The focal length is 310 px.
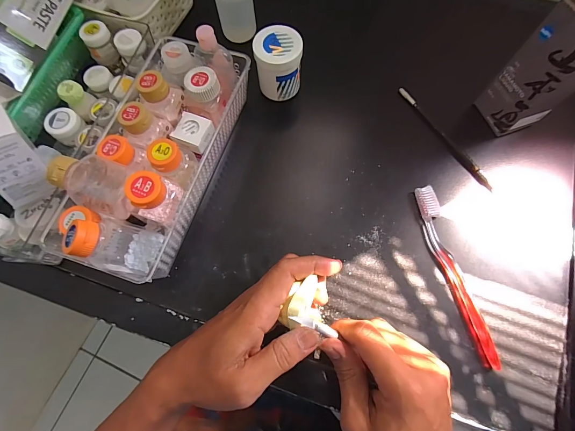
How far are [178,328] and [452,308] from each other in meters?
0.278

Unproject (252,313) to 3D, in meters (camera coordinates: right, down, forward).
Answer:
(-0.026, 0.074, 0.238)

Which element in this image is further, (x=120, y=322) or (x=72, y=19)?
(x=72, y=19)

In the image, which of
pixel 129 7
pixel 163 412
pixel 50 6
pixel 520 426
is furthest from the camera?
pixel 129 7

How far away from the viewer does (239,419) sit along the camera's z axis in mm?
402

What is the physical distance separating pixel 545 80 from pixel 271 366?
365 millimetres

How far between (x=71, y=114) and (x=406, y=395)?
43.9cm

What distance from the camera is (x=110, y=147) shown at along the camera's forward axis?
30.1 cm

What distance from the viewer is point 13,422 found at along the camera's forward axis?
0.771 meters

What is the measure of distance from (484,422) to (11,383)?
960 millimetres

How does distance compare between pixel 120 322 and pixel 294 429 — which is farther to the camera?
pixel 294 429

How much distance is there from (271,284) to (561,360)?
0.292m

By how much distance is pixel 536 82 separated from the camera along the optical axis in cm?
31.3

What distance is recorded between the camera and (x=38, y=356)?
783mm

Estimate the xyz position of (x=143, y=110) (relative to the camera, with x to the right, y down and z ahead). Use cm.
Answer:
(-14.6, -10.6, 31.7)

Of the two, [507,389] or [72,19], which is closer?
[507,389]

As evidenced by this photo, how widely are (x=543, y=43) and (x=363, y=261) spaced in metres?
0.268

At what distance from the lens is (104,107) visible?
383 mm

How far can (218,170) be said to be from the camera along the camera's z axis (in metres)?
0.380

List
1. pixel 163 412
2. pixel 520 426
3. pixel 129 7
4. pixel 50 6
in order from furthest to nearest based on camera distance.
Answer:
1. pixel 129 7
2. pixel 50 6
3. pixel 520 426
4. pixel 163 412

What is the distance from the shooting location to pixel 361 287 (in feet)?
1.074

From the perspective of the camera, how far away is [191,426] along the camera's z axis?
397 mm

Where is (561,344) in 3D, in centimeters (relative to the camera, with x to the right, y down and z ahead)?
(26.6, 12.5, 30.3)
